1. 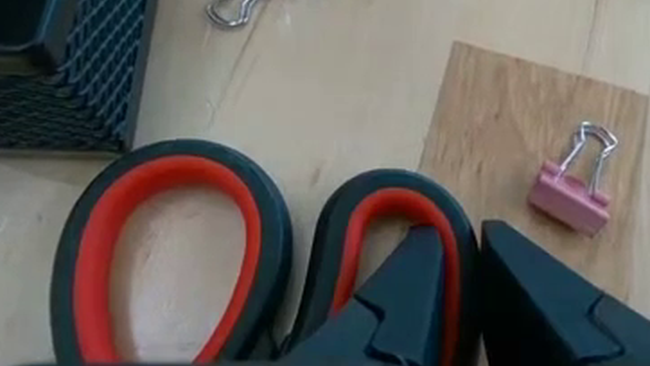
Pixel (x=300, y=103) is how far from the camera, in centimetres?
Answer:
10.2 centimetres.
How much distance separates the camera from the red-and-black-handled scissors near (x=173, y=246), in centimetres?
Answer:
9.8 centimetres.
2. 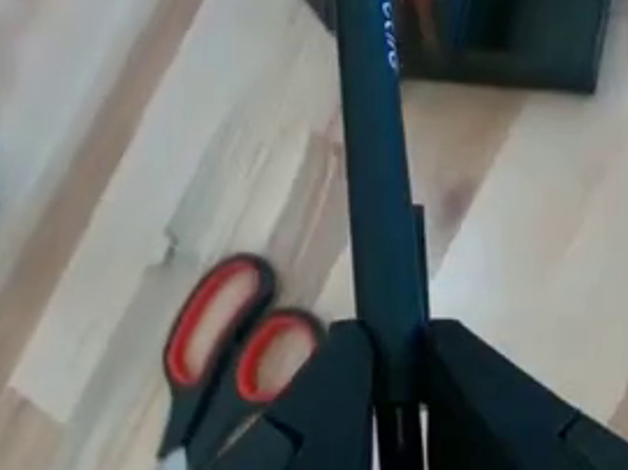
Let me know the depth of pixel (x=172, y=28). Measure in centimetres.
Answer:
39.3 centimetres.
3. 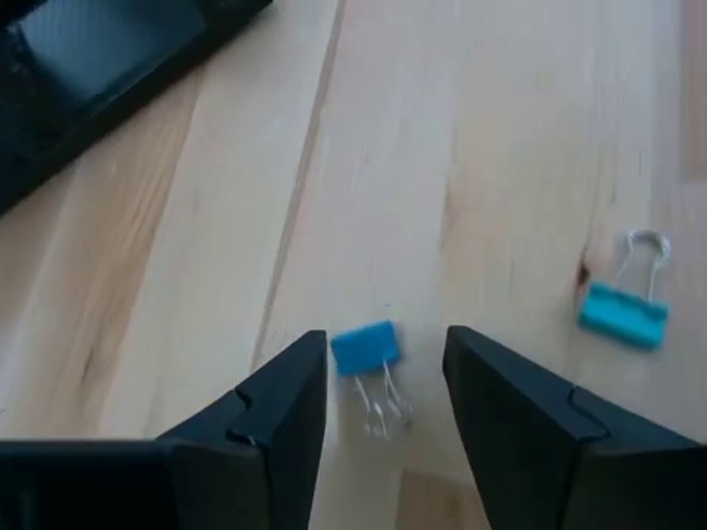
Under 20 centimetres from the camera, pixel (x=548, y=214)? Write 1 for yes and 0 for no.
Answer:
1
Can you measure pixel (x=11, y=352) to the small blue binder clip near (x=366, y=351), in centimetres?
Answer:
11.7 centimetres.
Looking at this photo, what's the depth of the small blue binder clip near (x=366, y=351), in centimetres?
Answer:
11.0 centimetres.
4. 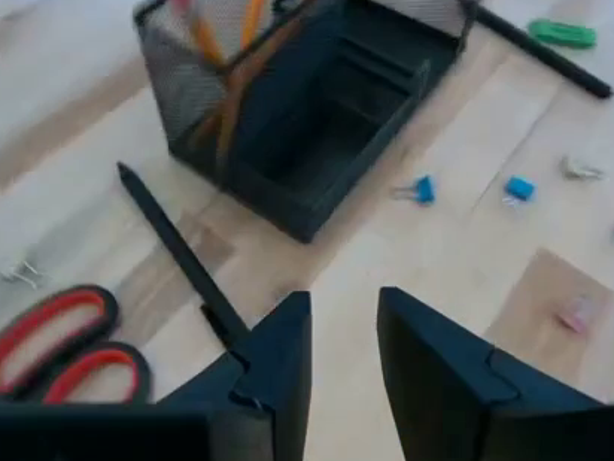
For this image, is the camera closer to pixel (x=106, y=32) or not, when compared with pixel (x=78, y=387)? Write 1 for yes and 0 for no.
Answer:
0
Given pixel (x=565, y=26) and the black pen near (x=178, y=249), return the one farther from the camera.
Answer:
Pixel (x=565, y=26).
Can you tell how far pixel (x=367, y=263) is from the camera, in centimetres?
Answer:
26.9 centimetres.
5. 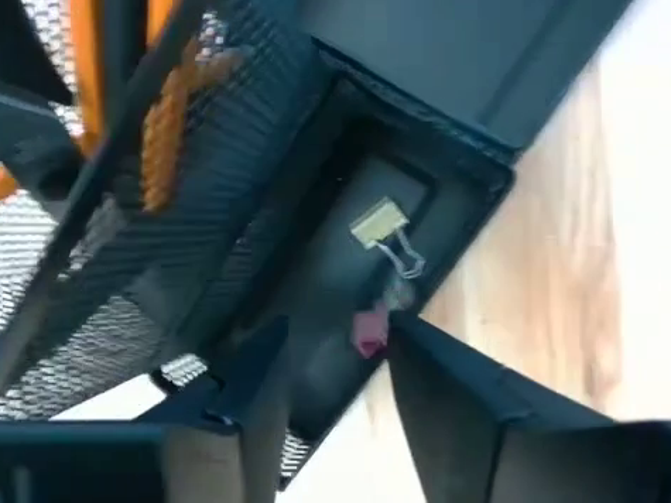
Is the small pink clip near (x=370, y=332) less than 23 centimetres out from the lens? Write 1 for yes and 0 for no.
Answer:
1
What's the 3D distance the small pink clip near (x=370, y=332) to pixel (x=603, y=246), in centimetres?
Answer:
7.2 centimetres.
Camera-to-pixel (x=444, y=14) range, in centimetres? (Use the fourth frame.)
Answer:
36.1 centimetres.
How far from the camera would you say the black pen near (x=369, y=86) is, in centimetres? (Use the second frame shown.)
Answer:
11.7 centimetres.
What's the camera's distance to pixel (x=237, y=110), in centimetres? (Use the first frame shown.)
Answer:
10.2 centimetres.
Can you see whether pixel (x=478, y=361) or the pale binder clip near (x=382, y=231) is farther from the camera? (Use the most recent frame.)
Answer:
The pale binder clip near (x=382, y=231).
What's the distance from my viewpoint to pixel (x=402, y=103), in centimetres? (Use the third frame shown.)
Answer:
13.0 centimetres.
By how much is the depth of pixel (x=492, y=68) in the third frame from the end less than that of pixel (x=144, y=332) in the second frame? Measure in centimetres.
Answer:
24.5 centimetres.
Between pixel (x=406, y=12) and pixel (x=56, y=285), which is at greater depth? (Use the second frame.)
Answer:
Pixel (x=56, y=285).
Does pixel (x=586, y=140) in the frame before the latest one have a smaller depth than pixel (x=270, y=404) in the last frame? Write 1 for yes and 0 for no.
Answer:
0
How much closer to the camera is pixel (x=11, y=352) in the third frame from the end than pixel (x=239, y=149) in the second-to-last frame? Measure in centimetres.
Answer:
12.3 centimetres.
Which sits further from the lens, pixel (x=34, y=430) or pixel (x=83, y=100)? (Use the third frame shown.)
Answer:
Pixel (x=83, y=100).
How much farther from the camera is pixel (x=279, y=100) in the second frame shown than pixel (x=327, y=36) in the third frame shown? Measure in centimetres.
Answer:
21.7 centimetres.
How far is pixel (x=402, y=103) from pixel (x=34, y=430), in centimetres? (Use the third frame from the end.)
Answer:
14.0 centimetres.
